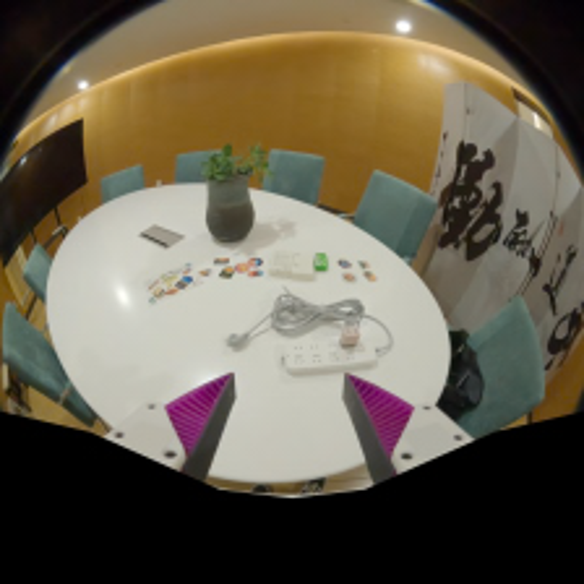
Q: Estimate the true distance between the point at (423, 434) and the white power strip @ (321, 358). If it isn't there, say "n/a".
A: 18.3 inches
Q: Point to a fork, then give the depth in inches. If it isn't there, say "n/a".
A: n/a
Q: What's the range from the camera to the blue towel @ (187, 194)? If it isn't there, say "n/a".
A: n/a
Q: What's the spatial distance between the point at (452, 254) and the white oval table @ (105, 314)? If it isn't there, say "n/a".
A: 73.4 inches
